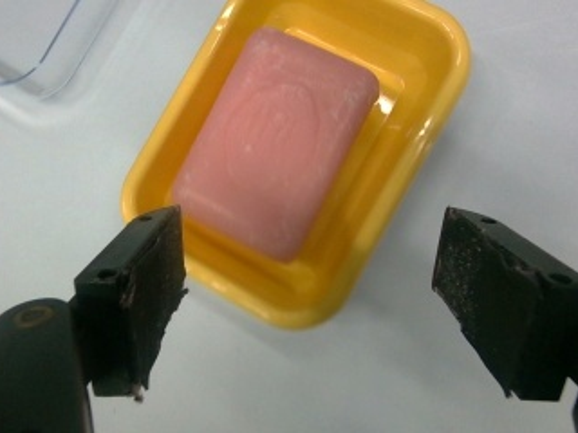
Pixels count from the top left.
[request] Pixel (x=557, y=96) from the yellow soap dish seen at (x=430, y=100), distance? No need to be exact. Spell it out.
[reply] seven centimetres
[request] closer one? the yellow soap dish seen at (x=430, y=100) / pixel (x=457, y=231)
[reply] pixel (x=457, y=231)
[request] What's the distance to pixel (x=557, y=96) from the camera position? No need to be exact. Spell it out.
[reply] seventeen centimetres
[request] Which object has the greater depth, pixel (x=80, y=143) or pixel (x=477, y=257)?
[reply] pixel (x=80, y=143)
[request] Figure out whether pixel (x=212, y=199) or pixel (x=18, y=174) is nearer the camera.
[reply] pixel (x=212, y=199)
